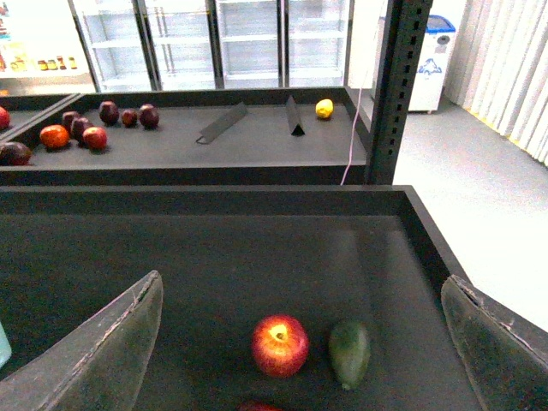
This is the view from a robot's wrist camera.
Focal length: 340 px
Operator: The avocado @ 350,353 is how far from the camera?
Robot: 0.467 m
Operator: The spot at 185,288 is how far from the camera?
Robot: 0.628 m
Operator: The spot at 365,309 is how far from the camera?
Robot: 0.575 m
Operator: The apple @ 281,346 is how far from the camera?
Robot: 0.455 m
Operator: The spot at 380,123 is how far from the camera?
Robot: 0.732 m
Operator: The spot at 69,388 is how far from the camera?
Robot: 0.061 m
